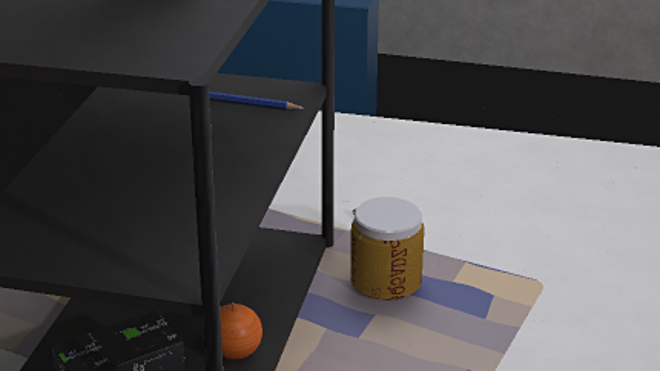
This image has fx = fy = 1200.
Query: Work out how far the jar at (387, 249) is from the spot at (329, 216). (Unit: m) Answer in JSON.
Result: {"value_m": 0.14}
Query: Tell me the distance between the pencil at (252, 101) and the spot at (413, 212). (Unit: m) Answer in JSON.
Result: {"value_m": 0.24}
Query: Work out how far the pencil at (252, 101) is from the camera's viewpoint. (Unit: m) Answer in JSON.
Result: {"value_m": 1.41}
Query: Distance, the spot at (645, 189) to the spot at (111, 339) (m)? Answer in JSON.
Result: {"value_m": 0.83}
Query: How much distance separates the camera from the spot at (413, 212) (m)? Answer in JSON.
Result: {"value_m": 1.46}
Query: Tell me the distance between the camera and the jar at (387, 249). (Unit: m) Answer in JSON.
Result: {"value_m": 1.43}
